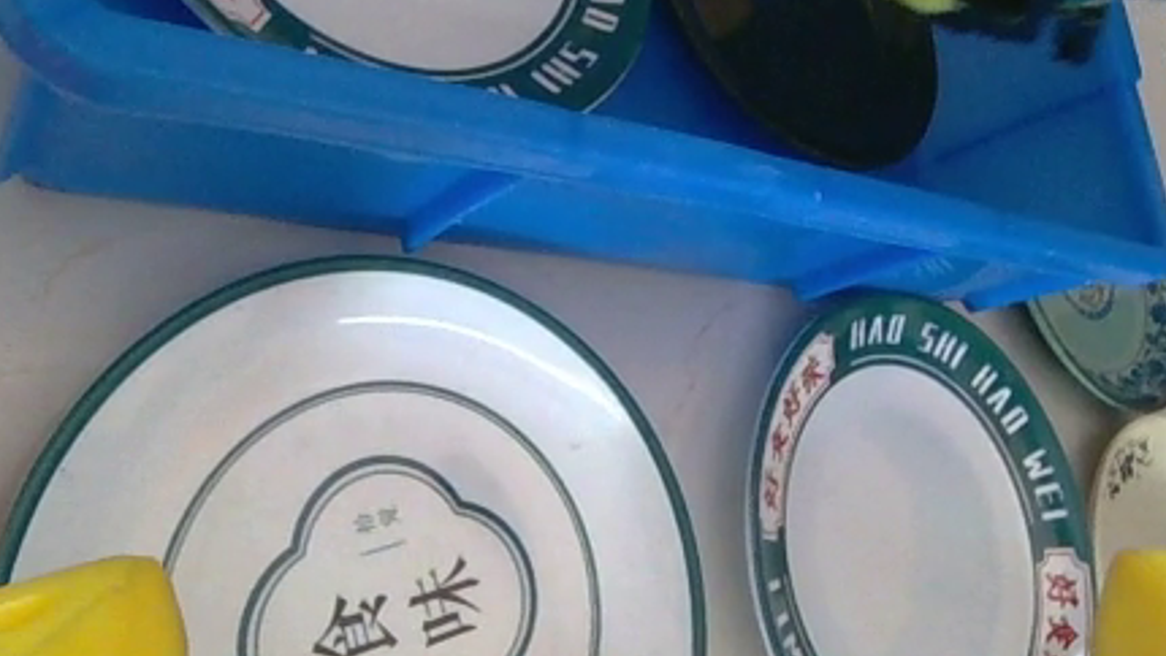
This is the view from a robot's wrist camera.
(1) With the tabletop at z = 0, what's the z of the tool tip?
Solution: 18.4 centimeters
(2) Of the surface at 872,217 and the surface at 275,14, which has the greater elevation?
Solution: the surface at 872,217
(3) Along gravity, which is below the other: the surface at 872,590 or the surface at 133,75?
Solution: the surface at 872,590
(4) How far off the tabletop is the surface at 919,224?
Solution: 9.6 centimeters
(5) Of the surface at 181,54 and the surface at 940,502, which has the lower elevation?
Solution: the surface at 940,502
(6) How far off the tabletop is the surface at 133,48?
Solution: 9.6 centimeters
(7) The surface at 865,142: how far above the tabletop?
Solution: 2.2 centimeters
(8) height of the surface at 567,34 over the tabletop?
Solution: 1.6 centimeters
